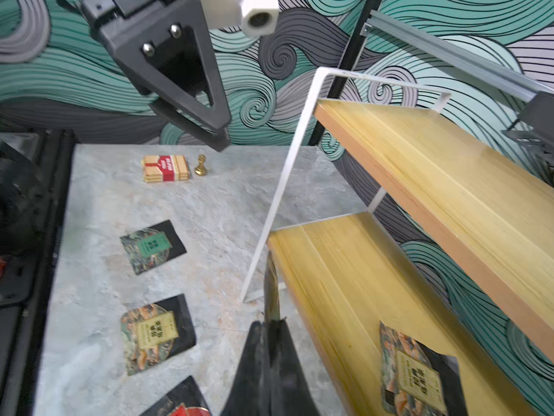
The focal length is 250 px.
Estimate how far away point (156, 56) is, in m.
0.165
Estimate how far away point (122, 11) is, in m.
0.155
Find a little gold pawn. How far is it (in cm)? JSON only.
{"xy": [201, 165], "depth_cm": 58.9}
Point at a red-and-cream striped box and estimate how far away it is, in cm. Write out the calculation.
Location: (166, 169)
Opposite edges: (143, 169), (187, 166)
Size in pixels = sqrt((187 - 143)^2 + (169 - 166)^2) = 44 px
Real size: about 9.6 cm
Depth = focal length * real size / size in pixels = 250 * 9.6 / 44 = 54.5 cm
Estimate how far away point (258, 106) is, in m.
0.761
